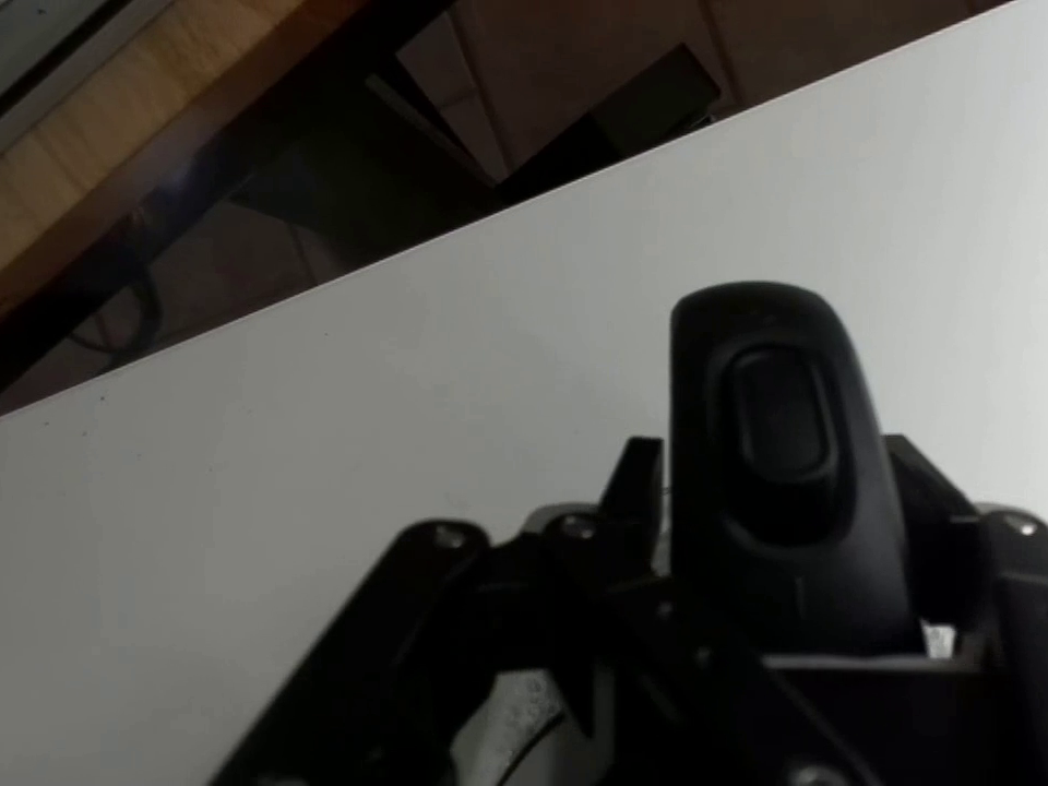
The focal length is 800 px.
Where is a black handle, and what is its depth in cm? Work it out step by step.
Position in the image: (788, 547)
Edge pixels: (671, 492), (886, 457)
Size in pixels = sqrt((886 - 671)**2 + (492 - 457)**2) = 218 px
Actual size ~ 3.9 cm
Distance from the camera = focal length * actual size / size in pixels = 800 * 3.9 / 218 = 14.3 cm
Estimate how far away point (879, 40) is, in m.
1.027
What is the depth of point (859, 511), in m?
0.135
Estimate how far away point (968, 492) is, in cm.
32.1
